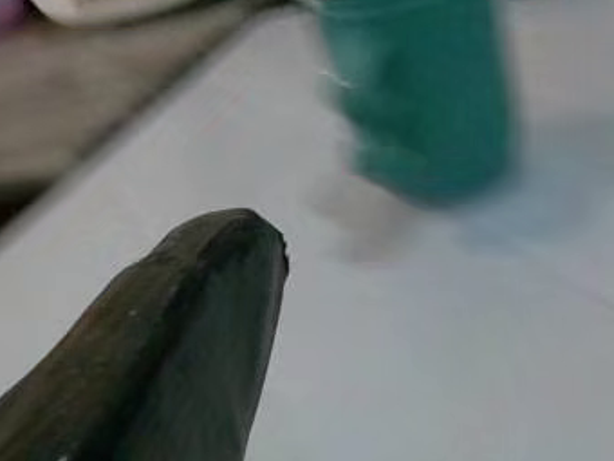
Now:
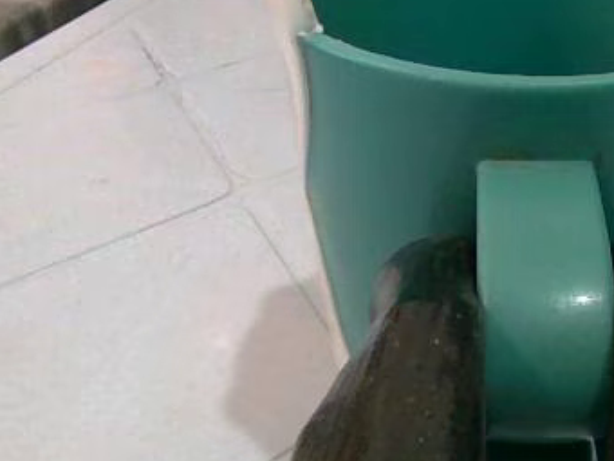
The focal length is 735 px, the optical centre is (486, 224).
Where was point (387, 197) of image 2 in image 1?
[402, 44]
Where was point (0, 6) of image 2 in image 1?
[130, 91]
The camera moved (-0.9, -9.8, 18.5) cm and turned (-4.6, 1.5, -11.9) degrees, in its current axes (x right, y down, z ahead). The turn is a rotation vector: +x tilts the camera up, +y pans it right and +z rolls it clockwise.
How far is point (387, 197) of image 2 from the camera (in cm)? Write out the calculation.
Same point in image 1: (402, 44)
Lens distortion: small
With the camera's turn undone = (402, 44) rotated by (4.6, -1.5, 11.9) degrees = (427, -36)
Parallax in y = -36 − 197 = -233 px
Pixels from centre = -36 − 224 = -260 px
Depth = (focal length × move down − pixels from centre × move ahead) ÷ parallax = (735 × (-9.8) − (-260) × 18.5) ÷ (-233) = (-7203 − (-4810)) ÷ (-233) = -2393 ÷ (-233) = 10.3 cm
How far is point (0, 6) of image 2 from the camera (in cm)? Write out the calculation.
Same point in image 1: (130, 91)
Lens distortion: small
With the camera's turn undone = (130, 91) rotated by (4.6, -1.5, 11.9) degrees = (141, -48)
Parallax in x = 141 − 0 = 141 px
Pixels from centre = 141 − 486 = -345 px
Depth = (focal length × move right − pixels from centre × move ahead) ÷ parallax = (735 × (-0.9) − (-345) × 18.5) ÷ 141 = (-661.5 − (-6382.5)) ÷ 141 = 5721 ÷ 141 = 40.6 cm
